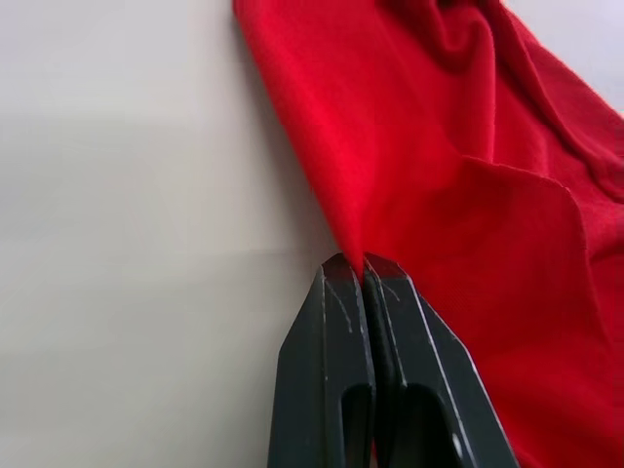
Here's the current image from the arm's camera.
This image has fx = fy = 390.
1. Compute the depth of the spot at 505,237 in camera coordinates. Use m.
0.103
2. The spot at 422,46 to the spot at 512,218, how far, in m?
0.099
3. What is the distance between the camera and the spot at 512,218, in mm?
106
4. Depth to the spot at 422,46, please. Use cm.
16.7
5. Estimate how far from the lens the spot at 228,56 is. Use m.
0.143
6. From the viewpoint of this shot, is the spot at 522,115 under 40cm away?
Yes.
